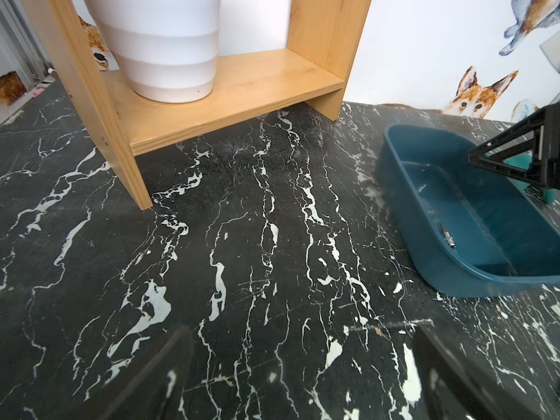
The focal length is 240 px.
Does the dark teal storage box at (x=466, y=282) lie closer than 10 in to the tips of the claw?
Yes.
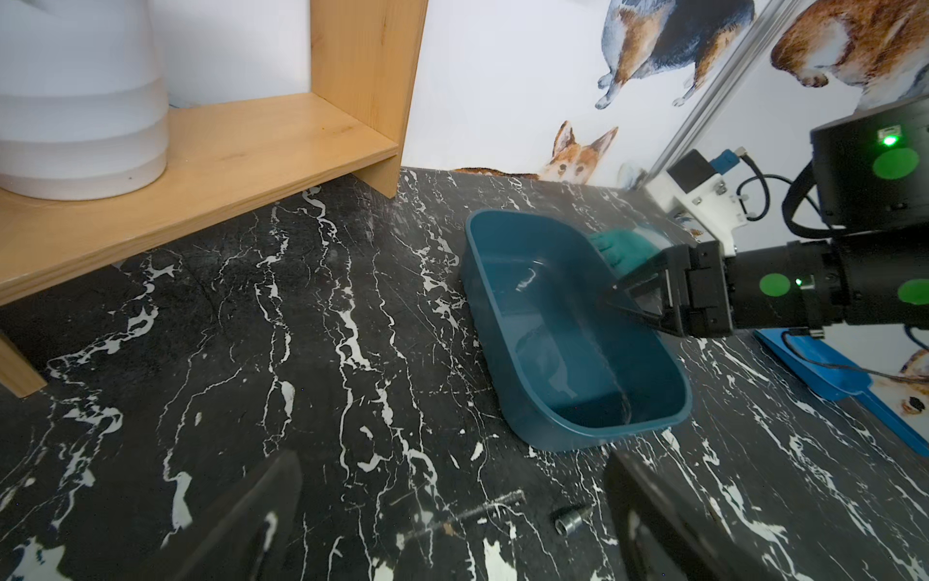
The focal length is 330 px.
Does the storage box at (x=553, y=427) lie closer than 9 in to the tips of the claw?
Yes.
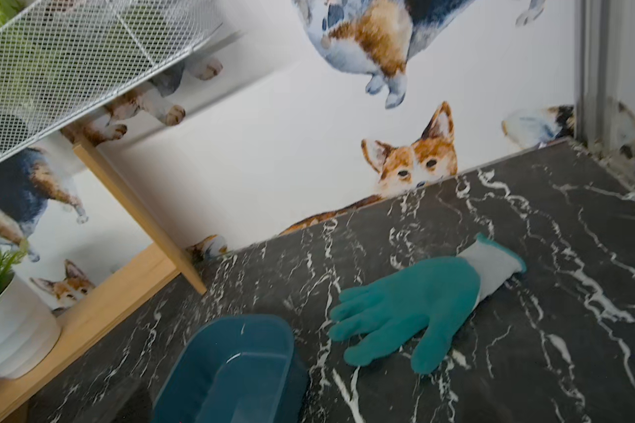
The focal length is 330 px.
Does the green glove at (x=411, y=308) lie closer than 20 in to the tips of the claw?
Yes.
